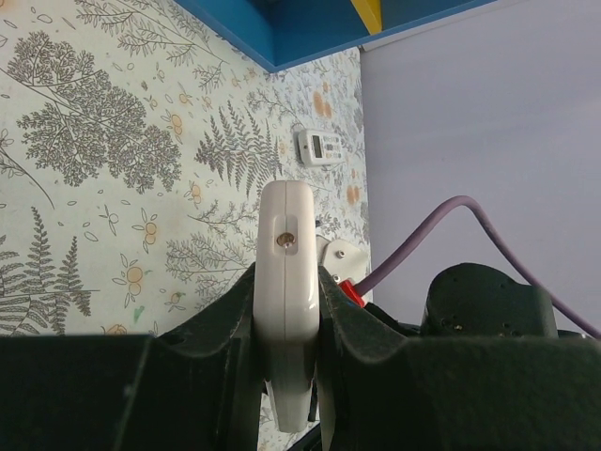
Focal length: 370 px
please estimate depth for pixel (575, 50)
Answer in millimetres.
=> 684 millimeters.
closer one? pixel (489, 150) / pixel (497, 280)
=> Pixel (497, 280).
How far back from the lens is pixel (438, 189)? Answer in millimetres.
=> 771 millimeters.
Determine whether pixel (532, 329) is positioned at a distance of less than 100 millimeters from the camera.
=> No.
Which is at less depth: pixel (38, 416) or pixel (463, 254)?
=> Pixel (38, 416).
